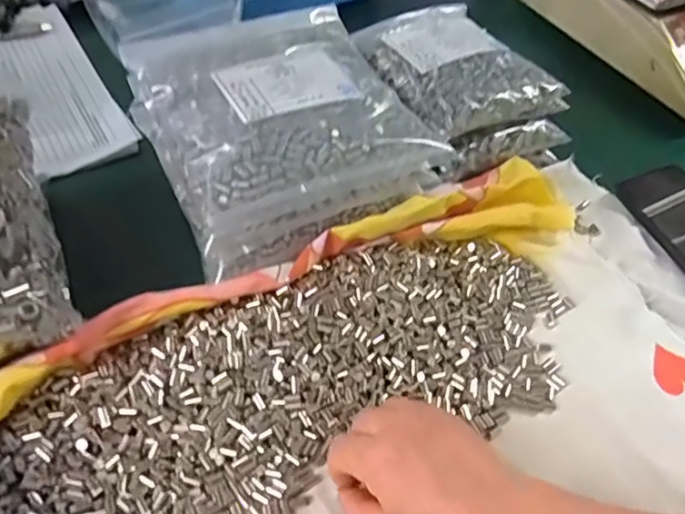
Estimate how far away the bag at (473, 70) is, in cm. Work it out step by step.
Opposite edges: (351, 35), (567, 107)
Real span ≈ 20.8 cm
Span in the image = √((567 - 351)² + (107 - 35)²) = 228 px
Focal length ≈ 580 px
Depth = focal length × real span / span in the image = 580 × 20.8 / 228 = 52.9 cm
